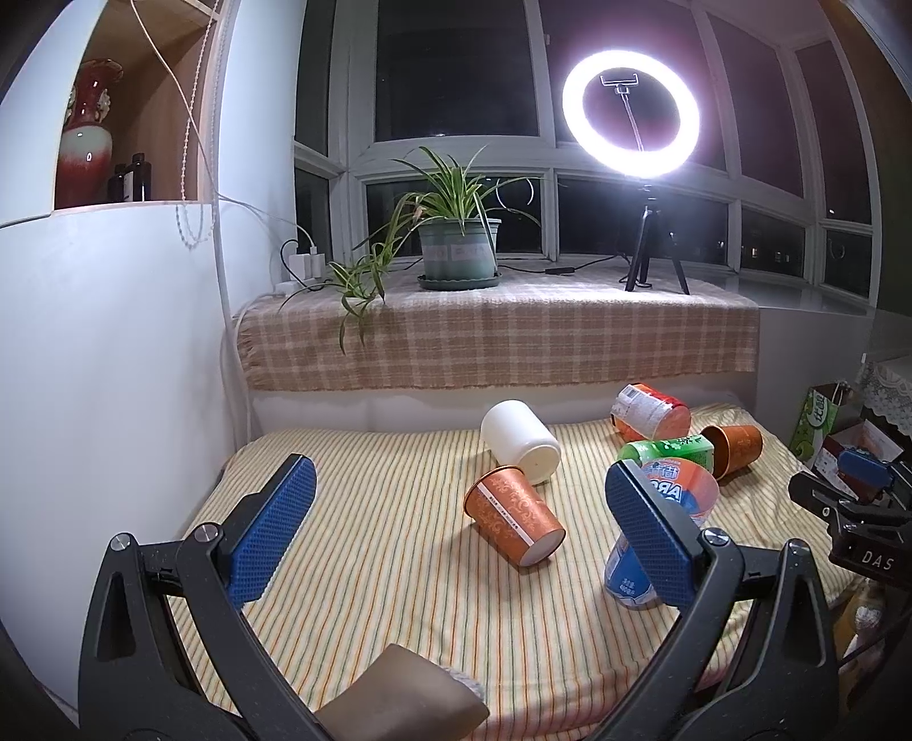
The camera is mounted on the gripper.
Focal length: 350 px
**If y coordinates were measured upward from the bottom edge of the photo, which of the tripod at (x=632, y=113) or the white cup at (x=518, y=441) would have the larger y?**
the tripod

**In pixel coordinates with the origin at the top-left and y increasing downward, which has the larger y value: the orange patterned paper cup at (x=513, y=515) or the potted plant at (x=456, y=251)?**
the orange patterned paper cup

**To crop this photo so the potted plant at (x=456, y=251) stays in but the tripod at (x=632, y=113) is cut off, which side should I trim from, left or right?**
right

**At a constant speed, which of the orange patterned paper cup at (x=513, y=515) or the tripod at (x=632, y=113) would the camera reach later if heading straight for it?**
the tripod

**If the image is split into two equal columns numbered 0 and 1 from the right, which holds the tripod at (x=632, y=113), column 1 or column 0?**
column 0

